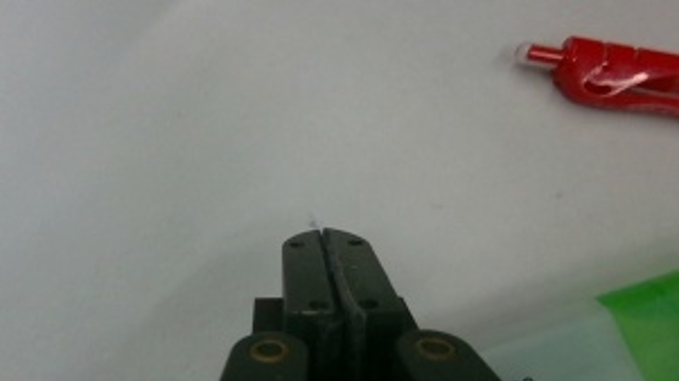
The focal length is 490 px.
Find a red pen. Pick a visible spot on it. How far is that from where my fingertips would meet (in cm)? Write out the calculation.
Where the fingertips would meet: pixel (323, 269), depth ≈ 11.4 cm
Red pen: pixel (650, 75), depth ≈ 12.4 cm
Forward = object depth - fingertip depth = 12.4 - 11.4 = 1.0 cm
Right of the fingertips ≈ 8.5 cm
Down from the fingertips ≈ -4.9 cm
Total distance = sqrt(forward^2 + right^2 + down^2) = sqrt(1.0^2 + 8.5^2 + (-4.9)^2) = 9.9 cm
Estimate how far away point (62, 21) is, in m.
0.149
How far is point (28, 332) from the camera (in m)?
0.124
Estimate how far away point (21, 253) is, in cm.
13.0
